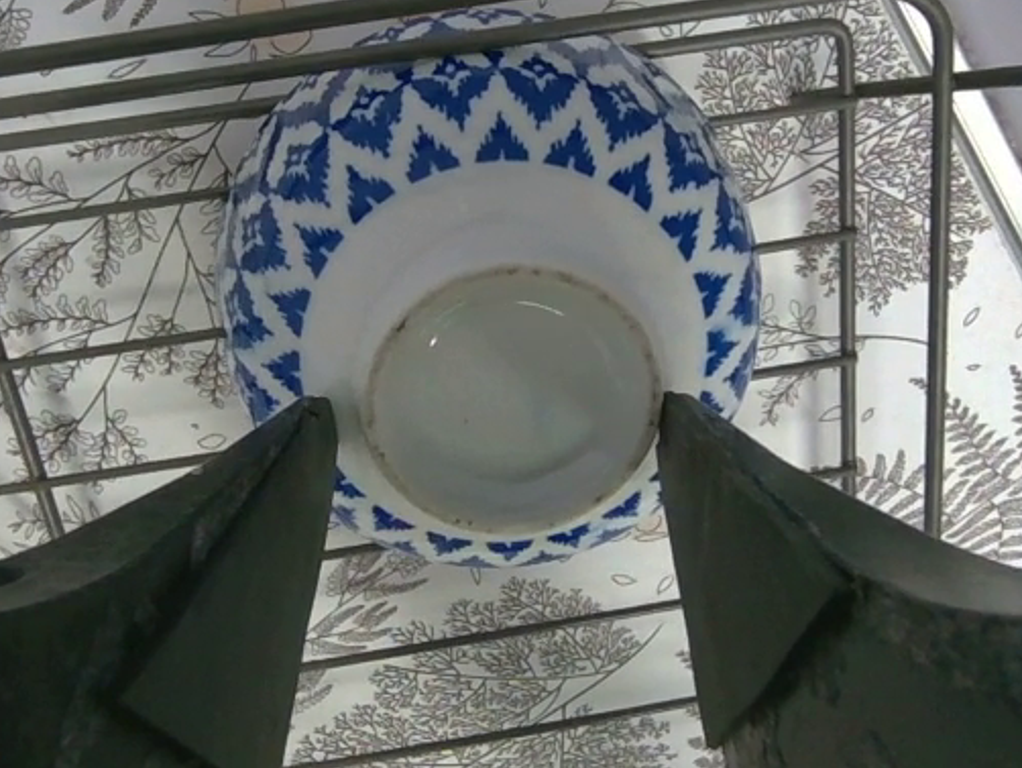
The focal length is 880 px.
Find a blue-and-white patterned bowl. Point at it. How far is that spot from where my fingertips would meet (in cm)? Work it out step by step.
Where the fingertips would meet: pixel (494, 413), depth ≈ 14.9 cm
Blue-and-white patterned bowl: pixel (503, 151), depth ≈ 14.2 cm
Ahead = object depth - fingertip depth = 14.2 - 14.9 = -0.7 cm
Right of the fingertips ≈ 0.2 cm
Down from the fingertips ≈ -4.3 cm
Distance = √(ahead² + right² + down²) = √((-0.7)² + 0.2² + (-4.3)²) = 4.4 cm
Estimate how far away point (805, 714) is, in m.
0.077
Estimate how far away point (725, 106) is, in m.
0.210
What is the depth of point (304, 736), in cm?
25.5
